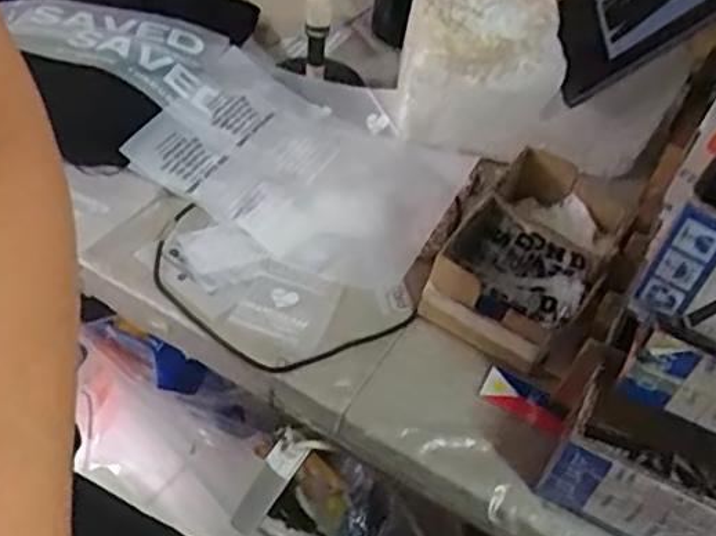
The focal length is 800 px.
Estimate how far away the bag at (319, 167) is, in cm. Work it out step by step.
Endpoints: (161, 111), (430, 235)
True span ≈ 26.7 cm
Span in the image = √((430 − 161)² + (235 − 111)²) = 296 px
Depth = focal length × true span / span in the image = 800 × 26.7 / 296 = 72.2 cm
